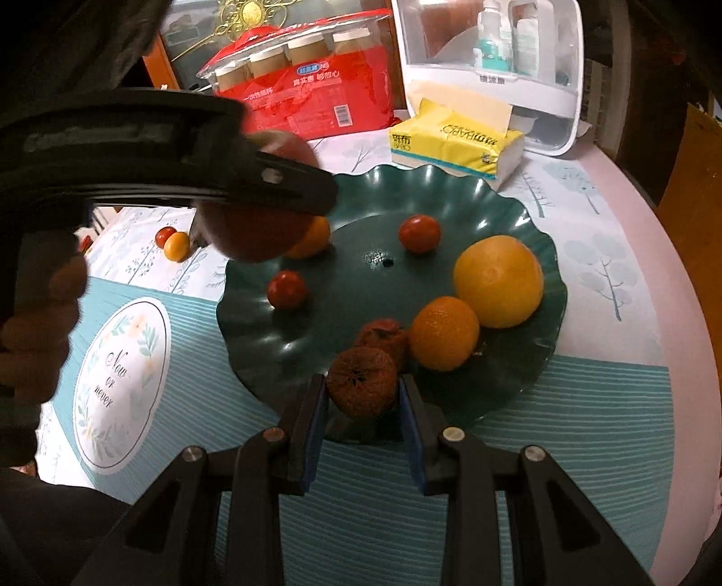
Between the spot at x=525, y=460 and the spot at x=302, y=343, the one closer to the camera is the spot at x=525, y=460.
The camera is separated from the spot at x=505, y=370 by 4.9 inches.
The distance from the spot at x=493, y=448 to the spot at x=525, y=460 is 0.5 inches.
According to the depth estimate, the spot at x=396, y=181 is 9.3 inches from the camera.
